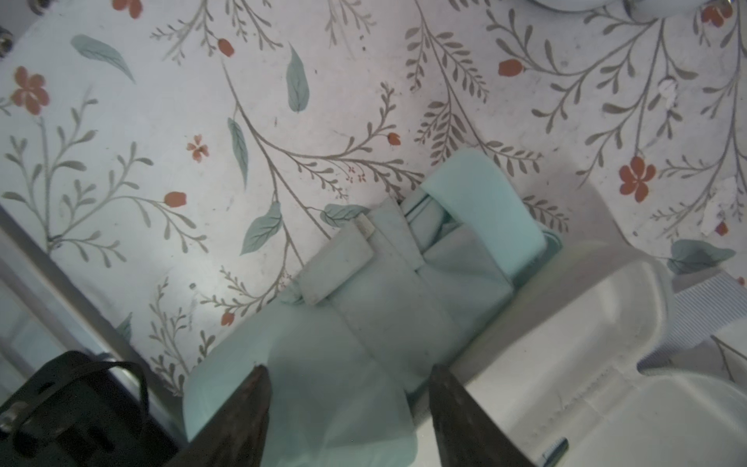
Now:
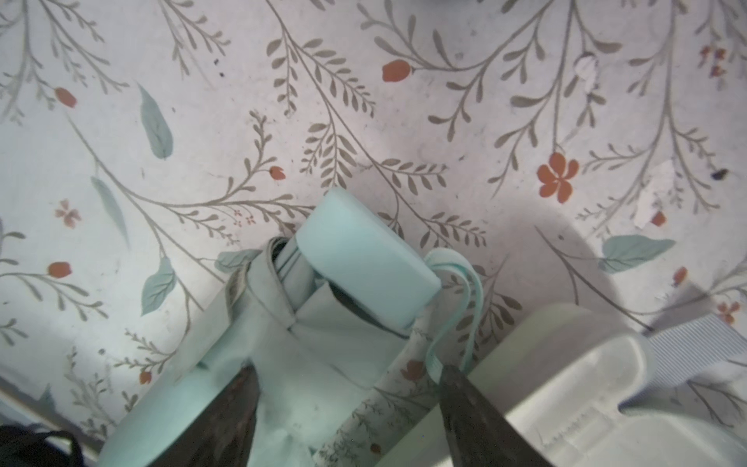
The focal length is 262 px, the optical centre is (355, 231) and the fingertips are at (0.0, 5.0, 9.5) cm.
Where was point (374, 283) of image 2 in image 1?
[501, 231]
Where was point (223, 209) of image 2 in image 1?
[339, 164]
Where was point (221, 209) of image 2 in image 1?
[337, 164]
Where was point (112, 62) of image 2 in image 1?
[273, 24]
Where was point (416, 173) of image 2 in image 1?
[515, 157]
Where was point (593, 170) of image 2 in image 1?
[668, 176]
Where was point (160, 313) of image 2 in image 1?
[258, 255]
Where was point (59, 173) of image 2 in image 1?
[201, 111]
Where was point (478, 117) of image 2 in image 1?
[574, 116]
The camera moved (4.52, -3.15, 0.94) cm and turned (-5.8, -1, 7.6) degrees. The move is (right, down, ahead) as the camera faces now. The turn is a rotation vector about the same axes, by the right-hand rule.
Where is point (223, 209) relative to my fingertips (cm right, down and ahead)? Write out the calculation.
In image 1: (339, 164)
Lens distortion: small
Corrected for the turn = (339, 164) rotated by (5.8, 1, -7.6) degrees = (332, 138)
Disparity in x = 332 - 223 = 109 px
Pixels from centre = 332 - 355 = -23 px
Depth = (focal length × move right - pixels from centre × move ahead) / disparity = (262 × 4.52 - (-23) × 0.94) / 109 = (1184.24 - (-21.62)) / 109 = 1205.86 / 109 = 11.1 cm
Right of the camera = (x - centre x) × depth / focal length = (223 - 355) × 11.1 / 262 = -5.6 cm
Down from the camera = (y - centre y) × depth / focal length = (209 - 231) × 11.1 / 262 = -0.9 cm
Offset = (right, down, depth) - fingertips = (-5.6, -0.9, 11.1) - (0.0, 5.0, 9.5) = (-5.6, -5.9, 1.6) cm
Would closing now pinch that exact spot? no
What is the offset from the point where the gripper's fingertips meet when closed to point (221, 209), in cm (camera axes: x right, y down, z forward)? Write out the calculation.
In image 1: (337, 164)
Lens distortion: small
Corrected for the turn = (337, 164) rotated by (5.8, 1, -7.6) degrees = (330, 138)
Disparity in x = 330 - 221 = 109 px
Pixels from centre = 330 - 355 = -25 px
Depth = (focal length × move right - pixels from centre × move ahead) / disparity = (262 × 4.52 - (-25) × 0.94) / 109 = (1184.24 - (-23.5)) / 109 = 1207.74 / 109 = 11.1 cm
Right of the camera = (x - centre x) × depth / focal length = (221 - 355) × 11.1 / 262 = -5.7 cm
Down from the camera = (y - centre y) × depth / focal length = (209 - 231) × 11.1 / 262 = -0.9 cm
Offset = (right, down, depth) - fingertips = (-5.7, -0.9, 11.1) - (0.0, 5.0, 9.5) = (-5.7, -5.9, 1.6) cm
Would closing now pinch that exact spot? no
